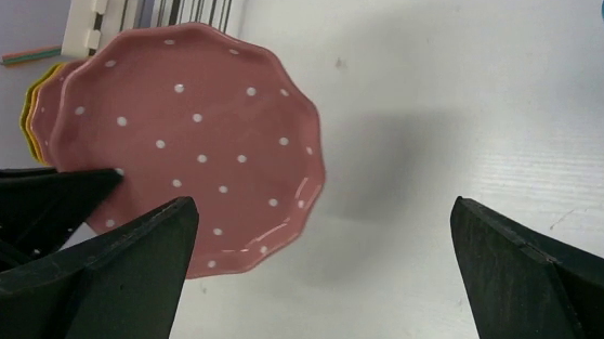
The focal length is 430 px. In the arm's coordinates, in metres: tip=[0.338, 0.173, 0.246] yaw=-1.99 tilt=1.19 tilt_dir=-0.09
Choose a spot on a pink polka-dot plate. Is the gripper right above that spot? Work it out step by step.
Pink polka-dot plate: at (195, 143)
Going straight down, the gripper lands at: (525, 223)
Offset right in the image ≈ -0.175 m
Offset up in the image ≈ 0.059 m
Image right, in the arm's axes = (cos(yaw), sin(yaw)) = (cos(-1.99), sin(-1.99)) = (-0.407, -0.913)
Image up, in the arm's axes = (-sin(yaw), cos(yaw)) = (0.913, -0.407)
Move = offset right · image right + offset up · image up = -0.175 · (-0.407, -0.913) + 0.059 · (0.913, -0.407) = (0.125, 0.136) m
New position = tip + move = (0.338, 0.173) + (0.125, 0.136) = (0.463, 0.309) m
Distance to move = √(0.125² + 0.136²) = 0.185 m
Lined up (within 0.02 m)? 0.185 ≥ 0.02, so no
